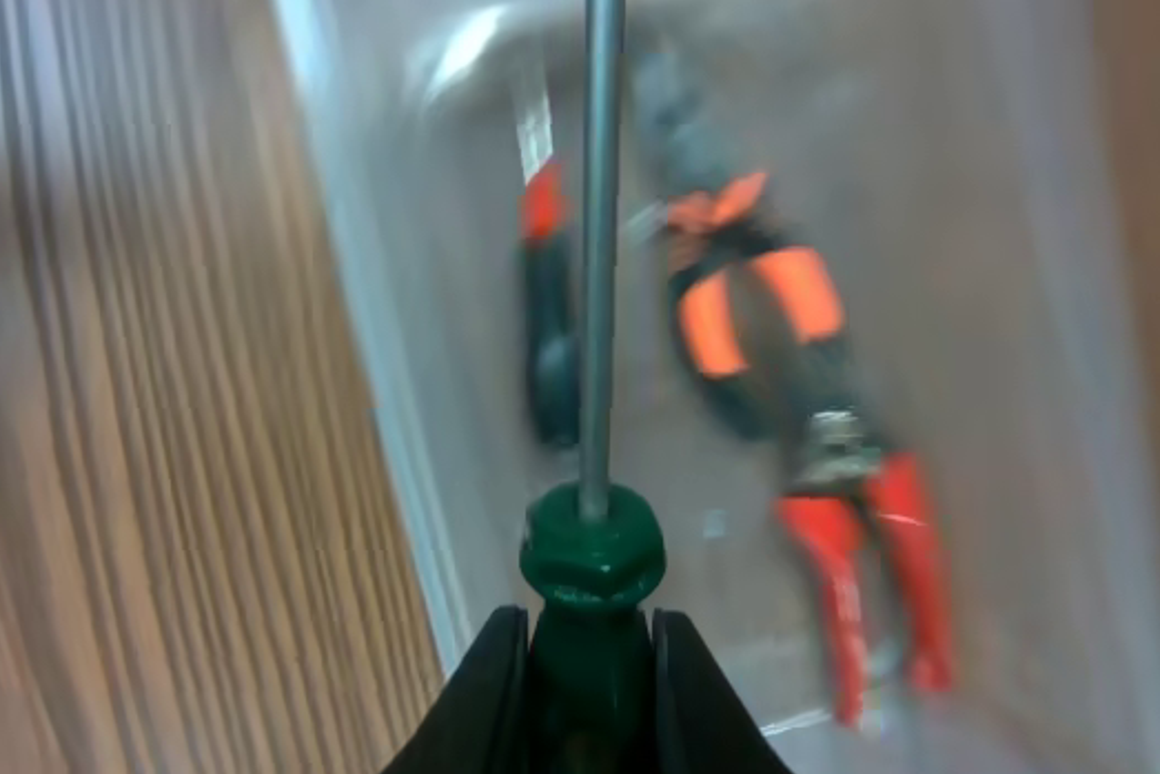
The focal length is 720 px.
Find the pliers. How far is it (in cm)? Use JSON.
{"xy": [766, 355], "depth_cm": 27.4}
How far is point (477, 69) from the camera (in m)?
0.268
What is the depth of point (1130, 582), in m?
0.303
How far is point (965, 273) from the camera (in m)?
0.291
